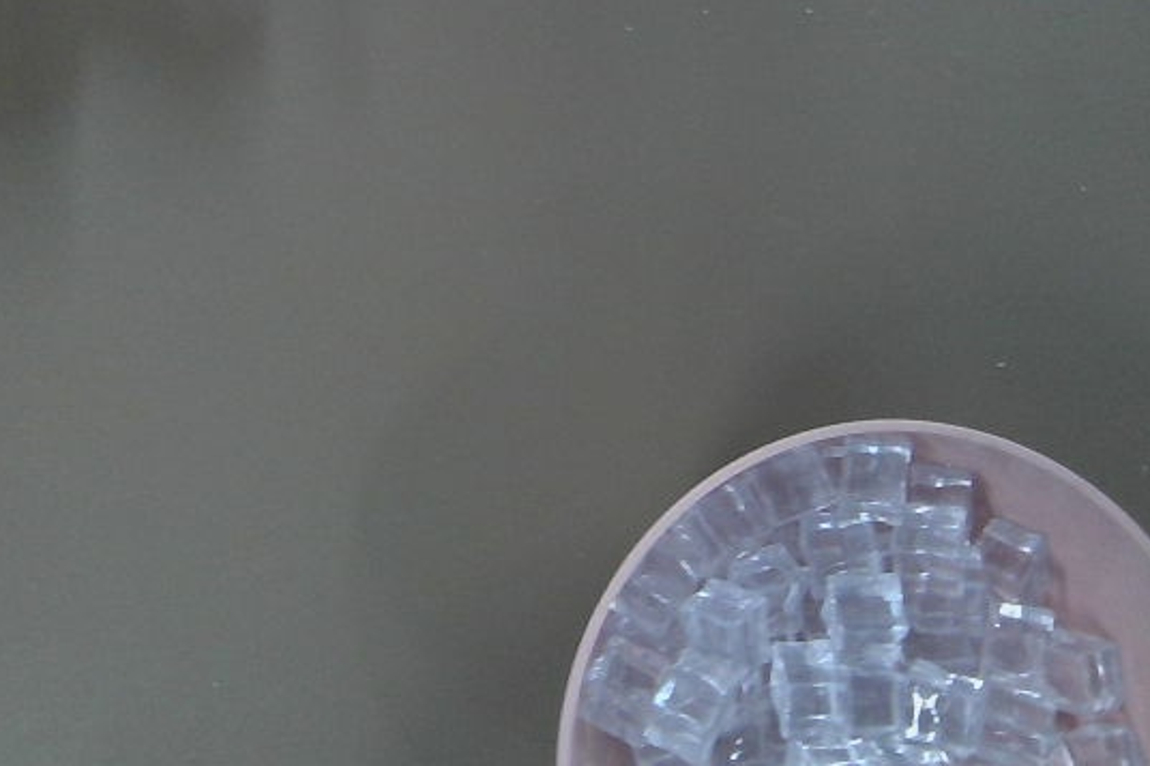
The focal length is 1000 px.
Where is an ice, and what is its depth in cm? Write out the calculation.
Pixel: (1084, 679)
Opposite edges: (1084, 634), (1084, 715)
Size in the image = 715 - 634 = 81 px
Physical size: about 2.7 cm
Depth = focal length * physical size / size in the image = 1000 * 2.7 / 81 = 33.3 cm
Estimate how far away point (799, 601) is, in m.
0.33
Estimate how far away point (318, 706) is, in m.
0.38
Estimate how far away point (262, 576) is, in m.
0.39
